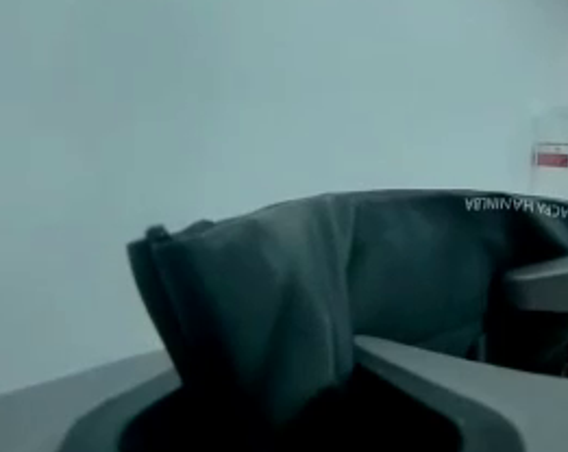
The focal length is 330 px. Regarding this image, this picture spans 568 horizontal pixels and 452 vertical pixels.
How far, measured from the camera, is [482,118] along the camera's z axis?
2.871 feet

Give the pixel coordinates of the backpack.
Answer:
[427,257]

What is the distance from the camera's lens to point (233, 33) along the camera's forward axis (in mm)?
420

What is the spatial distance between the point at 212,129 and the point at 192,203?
0.107 meters

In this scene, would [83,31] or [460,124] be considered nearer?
[83,31]

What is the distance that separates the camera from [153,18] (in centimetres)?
35.5

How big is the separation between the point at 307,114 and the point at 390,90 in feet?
0.747

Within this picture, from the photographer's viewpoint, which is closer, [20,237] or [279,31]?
[20,237]

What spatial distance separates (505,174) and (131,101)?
3.910 ft

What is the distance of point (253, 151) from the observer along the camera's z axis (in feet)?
1.566

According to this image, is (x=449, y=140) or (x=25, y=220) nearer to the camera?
(x=25, y=220)

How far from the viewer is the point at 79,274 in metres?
0.375

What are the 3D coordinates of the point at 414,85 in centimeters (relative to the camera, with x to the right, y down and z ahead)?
(29.6, -30.8, 66.5)

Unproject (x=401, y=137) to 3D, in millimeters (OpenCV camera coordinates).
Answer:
(254, -185, 666)

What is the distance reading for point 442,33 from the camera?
700 millimetres

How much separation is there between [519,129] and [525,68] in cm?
27.8

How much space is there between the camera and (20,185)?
1.040 ft

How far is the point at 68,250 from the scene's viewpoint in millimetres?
363
